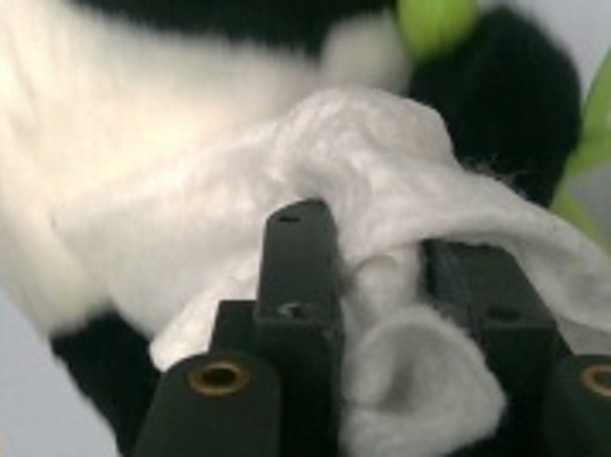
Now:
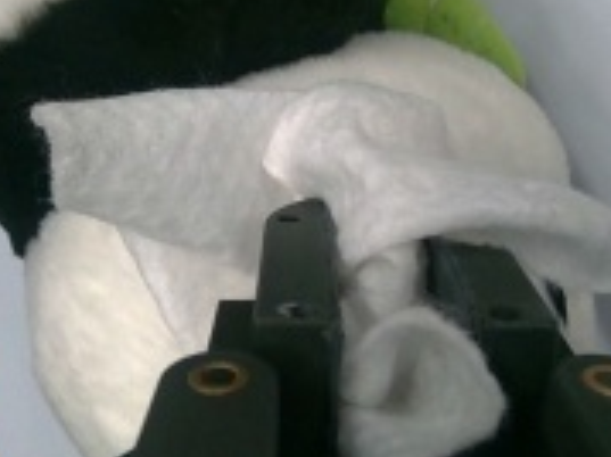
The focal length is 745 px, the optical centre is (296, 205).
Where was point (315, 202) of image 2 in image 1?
moved
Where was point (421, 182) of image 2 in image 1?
moved
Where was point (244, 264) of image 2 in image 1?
out of view
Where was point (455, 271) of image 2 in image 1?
on the gripper
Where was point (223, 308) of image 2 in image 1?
on the gripper
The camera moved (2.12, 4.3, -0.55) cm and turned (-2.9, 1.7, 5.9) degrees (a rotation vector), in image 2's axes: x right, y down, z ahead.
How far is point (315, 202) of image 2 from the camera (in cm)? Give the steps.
In image 1: it moved, so can't triangulate
Depth ≈ 10.9 cm
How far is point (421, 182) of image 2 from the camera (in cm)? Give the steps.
In image 1: it moved, so can't triangulate
Depth ≈ 9.8 cm
